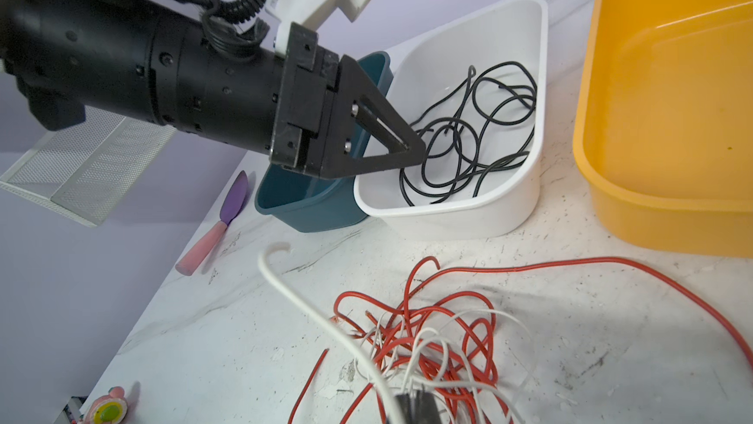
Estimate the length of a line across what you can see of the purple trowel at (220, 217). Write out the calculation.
Actual span ~ 18.7 cm
Edges: (182, 274), (247, 180)
Span in the image = sqrt((247 - 182)**2 + (274 - 180)**2) = 114 px
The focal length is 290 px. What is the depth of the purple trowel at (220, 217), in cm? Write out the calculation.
Depth = focal length * actual span / span in the image = 290 * 18.7 / 114 = 47.6 cm
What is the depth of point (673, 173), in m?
0.203
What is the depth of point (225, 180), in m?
0.674
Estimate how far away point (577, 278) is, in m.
0.203
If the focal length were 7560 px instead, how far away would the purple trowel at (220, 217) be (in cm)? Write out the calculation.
Depth = focal length * actual span / span in the image = 7560 * 18.7 / 114 = 1240.1 cm
